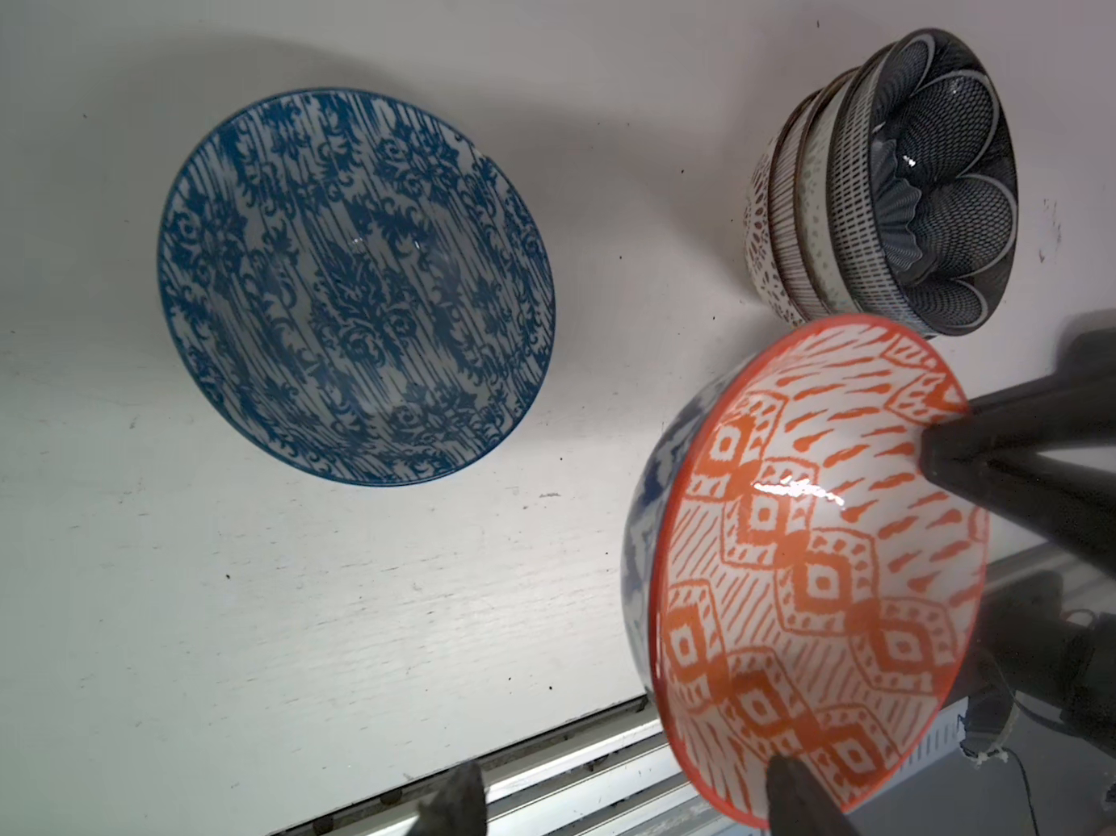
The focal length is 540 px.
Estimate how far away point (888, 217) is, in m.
0.272
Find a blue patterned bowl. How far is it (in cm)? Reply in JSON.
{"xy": [356, 277], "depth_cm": 21.5}
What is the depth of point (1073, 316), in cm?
47.9
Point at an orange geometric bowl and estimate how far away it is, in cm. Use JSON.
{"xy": [819, 556], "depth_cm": 17.6}
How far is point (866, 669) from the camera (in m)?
0.166
